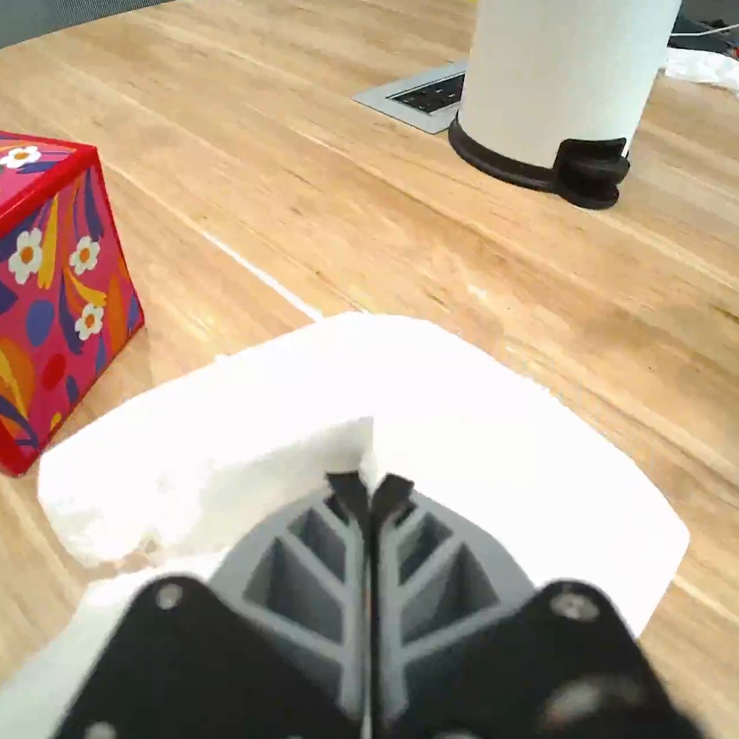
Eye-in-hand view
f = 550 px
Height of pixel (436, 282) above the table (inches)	0.0
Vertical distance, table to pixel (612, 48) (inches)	5.1
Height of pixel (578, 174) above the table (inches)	1.0
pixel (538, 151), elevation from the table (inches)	1.3
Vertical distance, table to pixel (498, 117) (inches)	2.0
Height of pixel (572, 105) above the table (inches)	3.1
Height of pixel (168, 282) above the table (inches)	0.0
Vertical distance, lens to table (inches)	9.8
